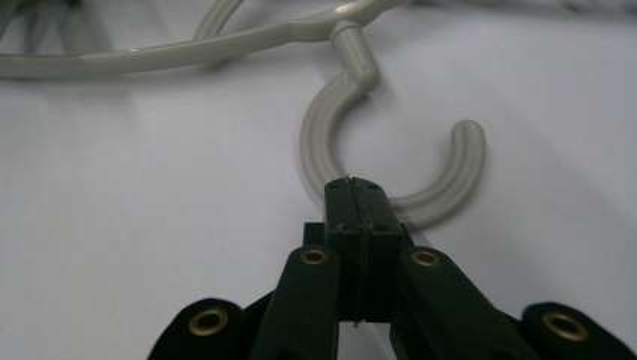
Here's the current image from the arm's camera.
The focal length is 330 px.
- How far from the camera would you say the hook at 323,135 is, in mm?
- 129mm.
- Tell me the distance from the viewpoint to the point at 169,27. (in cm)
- 16.9cm.
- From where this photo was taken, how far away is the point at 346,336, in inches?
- 3.6in.
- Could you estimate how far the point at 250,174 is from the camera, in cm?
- 12.8cm.
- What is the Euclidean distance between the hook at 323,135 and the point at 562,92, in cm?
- 10.1cm.
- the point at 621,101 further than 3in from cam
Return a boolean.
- True
